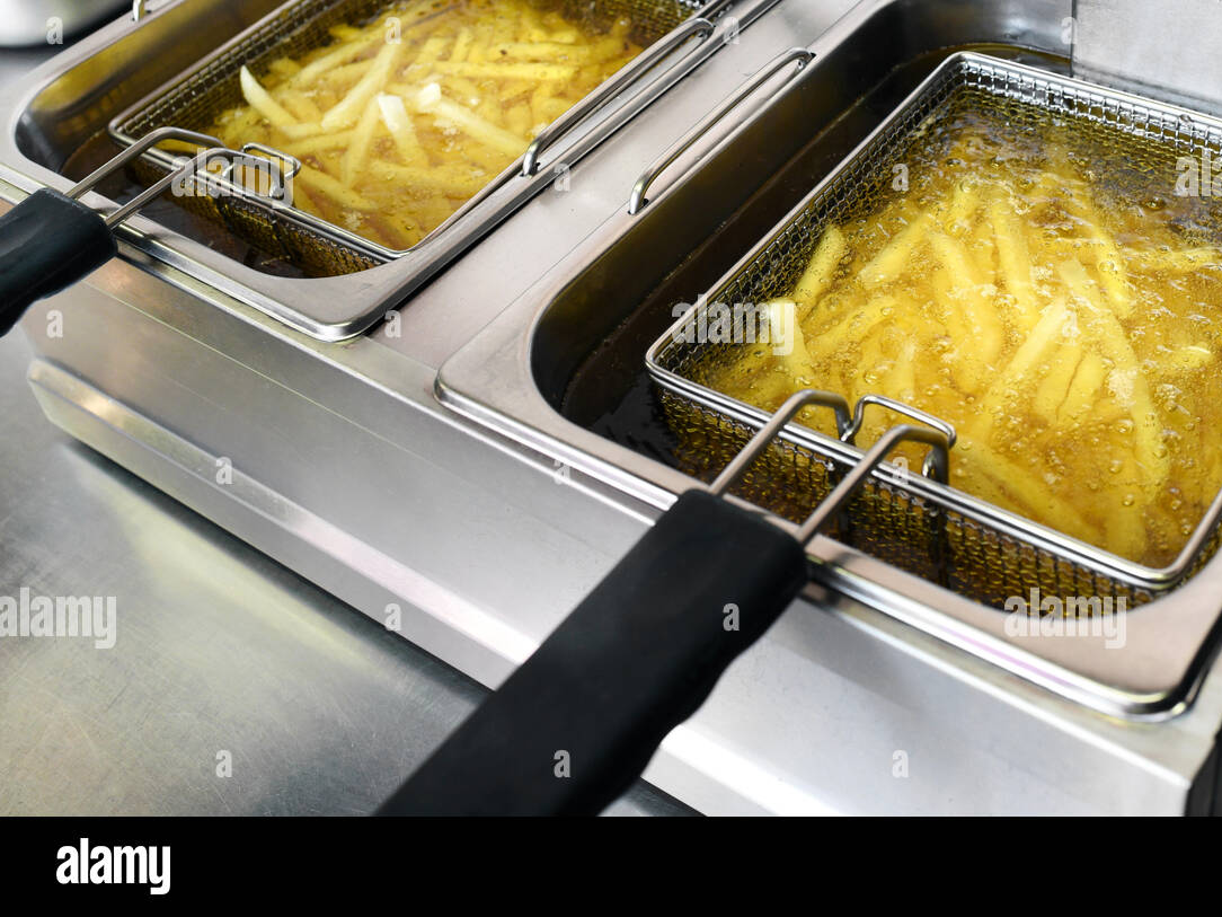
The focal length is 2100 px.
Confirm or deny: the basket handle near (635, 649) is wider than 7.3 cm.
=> No
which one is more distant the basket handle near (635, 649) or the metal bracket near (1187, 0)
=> The metal bracket
